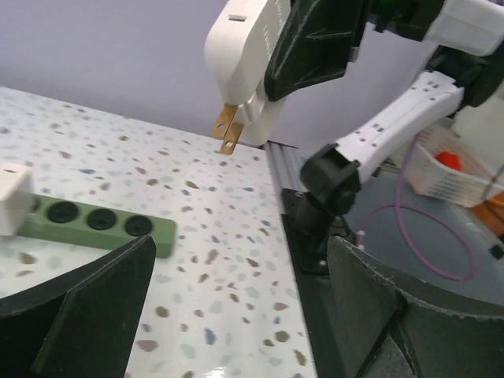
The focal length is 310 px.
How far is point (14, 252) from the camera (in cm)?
34.2
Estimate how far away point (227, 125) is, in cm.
13.6
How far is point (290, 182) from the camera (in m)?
0.649
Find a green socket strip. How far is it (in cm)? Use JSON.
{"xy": [77, 224], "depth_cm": 36.5}
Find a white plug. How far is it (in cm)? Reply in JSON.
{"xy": [16, 197], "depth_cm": 31.4}
